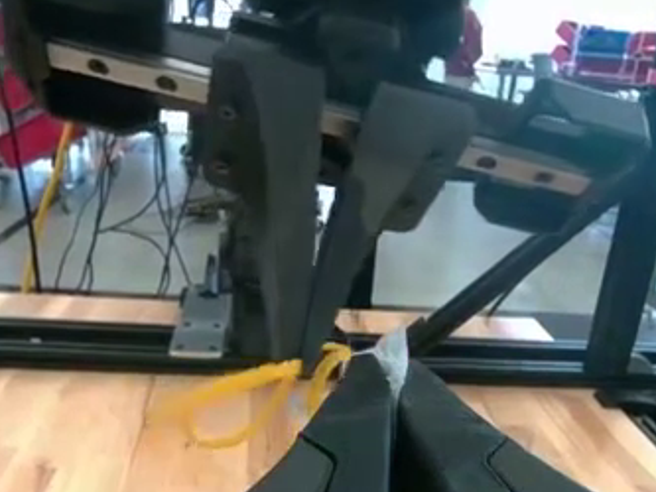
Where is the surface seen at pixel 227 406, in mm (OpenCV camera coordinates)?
(-90, 144, 564)

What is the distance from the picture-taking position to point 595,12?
444.9 centimetres

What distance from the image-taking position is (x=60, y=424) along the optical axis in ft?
1.690

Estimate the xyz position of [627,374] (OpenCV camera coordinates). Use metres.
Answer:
(0.309, 0.134, 0.652)

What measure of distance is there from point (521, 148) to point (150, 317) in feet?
1.916

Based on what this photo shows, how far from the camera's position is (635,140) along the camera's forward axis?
7.71 inches

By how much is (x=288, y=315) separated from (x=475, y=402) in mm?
496

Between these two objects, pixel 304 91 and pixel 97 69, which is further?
pixel 97 69

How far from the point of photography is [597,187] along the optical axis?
21.4 cm

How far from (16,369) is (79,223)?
298.2cm

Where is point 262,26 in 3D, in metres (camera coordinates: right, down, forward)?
(-0.019, -0.063, 0.188)

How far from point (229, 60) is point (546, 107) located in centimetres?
9.6

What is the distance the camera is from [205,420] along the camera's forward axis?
540mm

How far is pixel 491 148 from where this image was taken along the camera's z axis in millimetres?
205

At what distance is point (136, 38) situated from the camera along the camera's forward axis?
19.3cm

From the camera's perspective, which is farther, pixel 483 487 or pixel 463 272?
pixel 463 272

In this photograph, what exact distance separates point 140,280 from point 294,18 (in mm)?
2689

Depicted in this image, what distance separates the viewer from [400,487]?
0.083m

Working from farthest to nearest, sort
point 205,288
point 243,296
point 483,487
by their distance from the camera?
point 205,288 → point 243,296 → point 483,487

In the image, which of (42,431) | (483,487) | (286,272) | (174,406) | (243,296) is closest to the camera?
(483,487)

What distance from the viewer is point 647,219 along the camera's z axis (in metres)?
0.609

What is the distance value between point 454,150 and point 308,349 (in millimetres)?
72

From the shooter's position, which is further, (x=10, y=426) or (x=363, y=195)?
(x=10, y=426)
